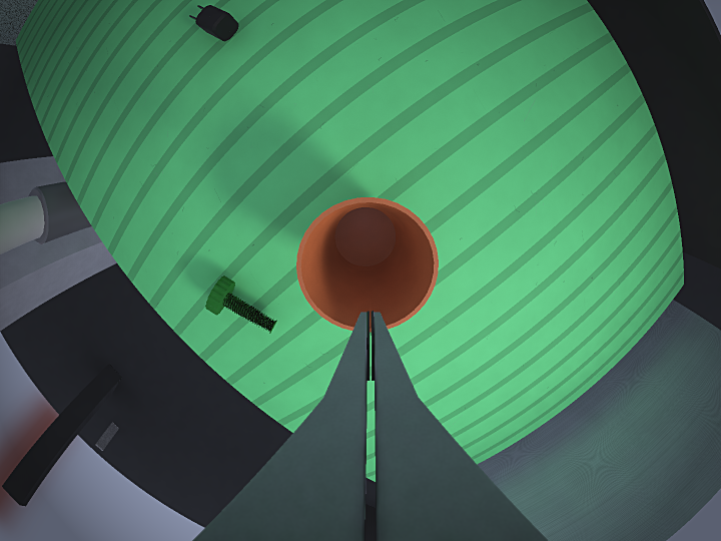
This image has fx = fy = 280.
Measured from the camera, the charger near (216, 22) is 157 mm away.
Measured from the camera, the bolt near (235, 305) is 257 mm away.
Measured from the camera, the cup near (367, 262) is 264 mm away.
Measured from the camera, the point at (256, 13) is 183 mm away.
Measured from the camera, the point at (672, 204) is 235 mm away.
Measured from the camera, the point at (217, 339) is 298 mm away.
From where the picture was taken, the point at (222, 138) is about 227 mm away.
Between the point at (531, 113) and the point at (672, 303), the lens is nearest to the point at (531, 113).
